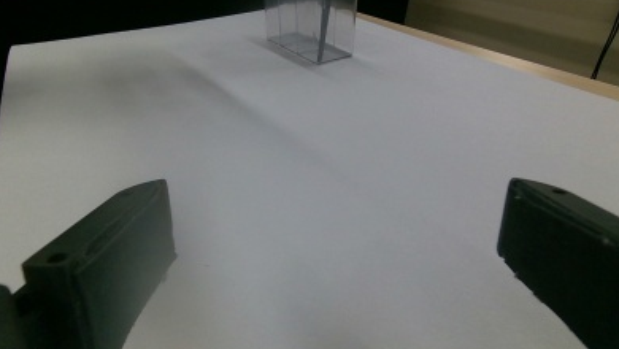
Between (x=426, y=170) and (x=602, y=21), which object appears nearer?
(x=426, y=170)

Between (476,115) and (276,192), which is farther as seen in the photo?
(476,115)

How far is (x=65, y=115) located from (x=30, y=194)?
119 mm

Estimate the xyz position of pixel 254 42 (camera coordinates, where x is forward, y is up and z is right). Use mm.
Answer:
(481, 187, -77)

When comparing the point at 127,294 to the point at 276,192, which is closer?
the point at 127,294

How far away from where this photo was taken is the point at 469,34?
149.0 centimetres

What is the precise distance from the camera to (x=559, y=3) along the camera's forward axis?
1.203 meters

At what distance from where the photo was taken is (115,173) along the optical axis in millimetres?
248

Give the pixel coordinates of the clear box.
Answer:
(310,19)

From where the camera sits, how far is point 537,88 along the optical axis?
35.3 centimetres

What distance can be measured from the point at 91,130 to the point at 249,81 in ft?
0.526

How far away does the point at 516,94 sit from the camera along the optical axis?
343mm

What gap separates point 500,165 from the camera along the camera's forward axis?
0.818 feet

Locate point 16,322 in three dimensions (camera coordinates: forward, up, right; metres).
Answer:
(0.051, -0.022, -0.044)

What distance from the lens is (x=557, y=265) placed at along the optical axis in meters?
0.069

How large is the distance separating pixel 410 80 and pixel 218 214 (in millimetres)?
263

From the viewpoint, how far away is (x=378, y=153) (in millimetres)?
264

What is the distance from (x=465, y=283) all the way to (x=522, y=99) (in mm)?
243
